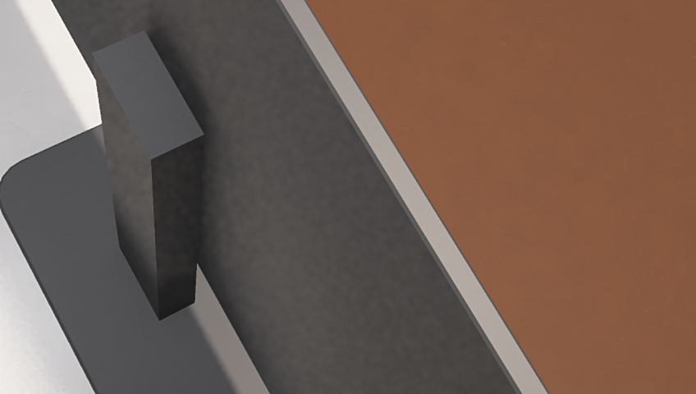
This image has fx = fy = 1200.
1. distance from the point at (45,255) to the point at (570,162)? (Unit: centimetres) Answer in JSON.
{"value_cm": 123.3}
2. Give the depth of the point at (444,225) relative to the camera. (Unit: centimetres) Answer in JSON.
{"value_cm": 32.9}
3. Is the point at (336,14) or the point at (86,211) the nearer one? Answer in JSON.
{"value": "point at (86,211)"}
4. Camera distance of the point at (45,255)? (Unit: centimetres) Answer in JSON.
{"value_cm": 75.7}
